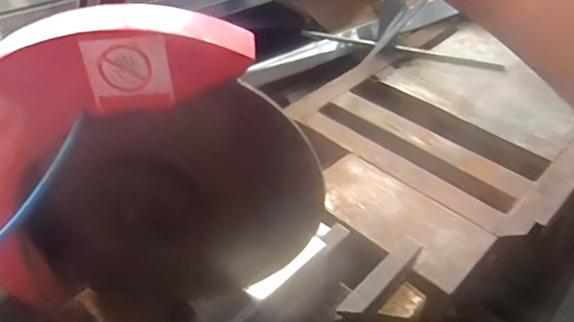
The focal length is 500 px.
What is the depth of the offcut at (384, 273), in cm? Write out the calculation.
Endpoints: (417, 243), (346, 315)
True size ≈ 10.4 cm
Size in the image = √((417 - 346)² + (315 - 243)²) = 101 px
Distance = focal length · true size / size in the image = 500 · 10.4 / 101 = 51.5 cm
